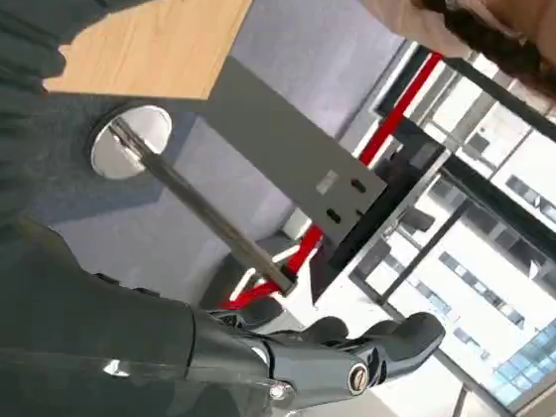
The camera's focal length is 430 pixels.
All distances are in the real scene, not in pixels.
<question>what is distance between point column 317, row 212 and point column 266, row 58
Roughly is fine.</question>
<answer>121 centimetres</answer>
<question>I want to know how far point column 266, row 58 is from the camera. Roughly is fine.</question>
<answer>206 centimetres</answer>
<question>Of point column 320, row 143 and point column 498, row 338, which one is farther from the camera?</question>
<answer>point column 498, row 338</answer>
